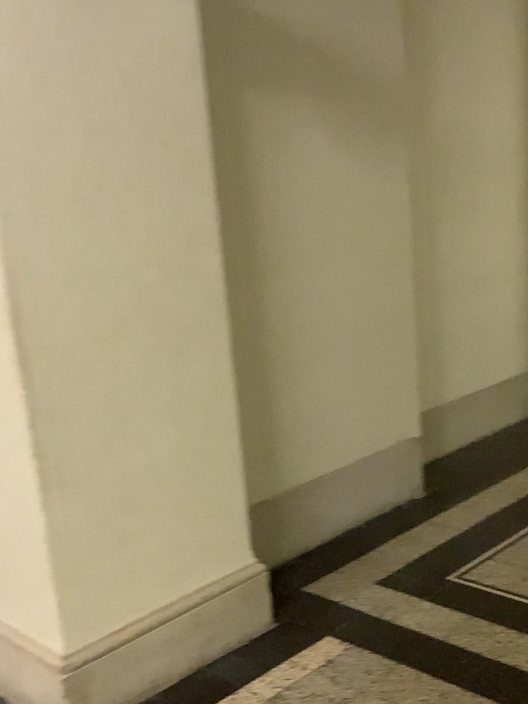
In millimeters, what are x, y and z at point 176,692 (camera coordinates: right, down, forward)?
(-274, 1068, 2633)

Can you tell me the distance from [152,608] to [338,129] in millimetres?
2096

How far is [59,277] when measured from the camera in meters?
2.41

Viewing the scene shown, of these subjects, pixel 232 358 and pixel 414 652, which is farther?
pixel 232 358

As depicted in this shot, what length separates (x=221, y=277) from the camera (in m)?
2.96

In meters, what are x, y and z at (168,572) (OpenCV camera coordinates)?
(-0.31, 0.71, 2.74)

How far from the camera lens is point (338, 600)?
318 cm

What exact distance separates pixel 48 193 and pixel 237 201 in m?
1.06

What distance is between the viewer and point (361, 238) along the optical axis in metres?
3.79

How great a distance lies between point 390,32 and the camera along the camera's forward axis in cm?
384

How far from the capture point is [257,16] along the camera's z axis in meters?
3.29

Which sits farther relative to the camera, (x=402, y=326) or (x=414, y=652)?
(x=402, y=326)

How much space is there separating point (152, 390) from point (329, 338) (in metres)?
1.24

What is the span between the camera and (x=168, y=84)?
8.57 feet

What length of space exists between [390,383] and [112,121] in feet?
6.50

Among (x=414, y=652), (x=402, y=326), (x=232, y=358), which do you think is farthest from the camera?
(x=402, y=326)

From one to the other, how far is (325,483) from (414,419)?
733 millimetres

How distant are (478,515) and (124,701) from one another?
1.91m

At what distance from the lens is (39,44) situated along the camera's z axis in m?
2.32

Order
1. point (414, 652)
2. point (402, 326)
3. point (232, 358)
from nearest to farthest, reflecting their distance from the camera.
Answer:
point (414, 652) < point (232, 358) < point (402, 326)

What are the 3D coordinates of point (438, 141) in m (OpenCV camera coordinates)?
(0.92, -1.11, 4.59)

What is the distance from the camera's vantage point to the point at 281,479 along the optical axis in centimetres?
355
